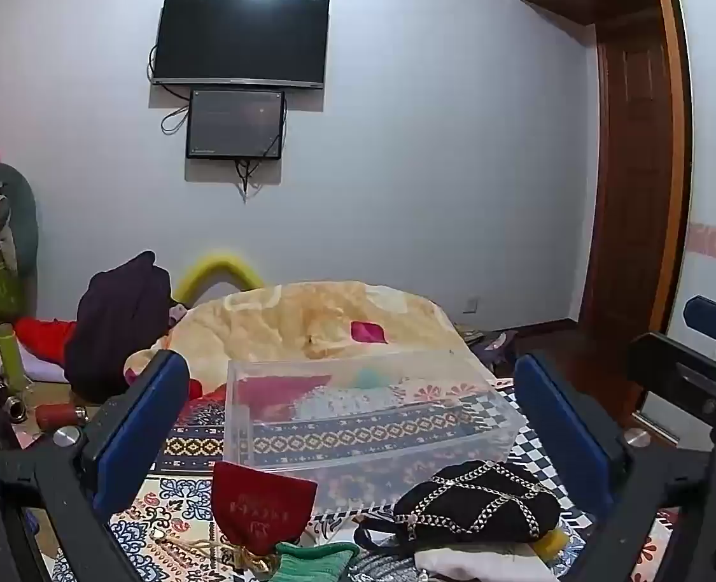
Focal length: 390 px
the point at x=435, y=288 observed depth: 77 in.
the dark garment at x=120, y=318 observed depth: 32 in.
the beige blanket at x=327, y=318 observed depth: 37 in.
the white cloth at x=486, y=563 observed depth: 8 in.
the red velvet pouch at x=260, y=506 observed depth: 9 in.
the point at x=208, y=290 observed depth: 64 in.
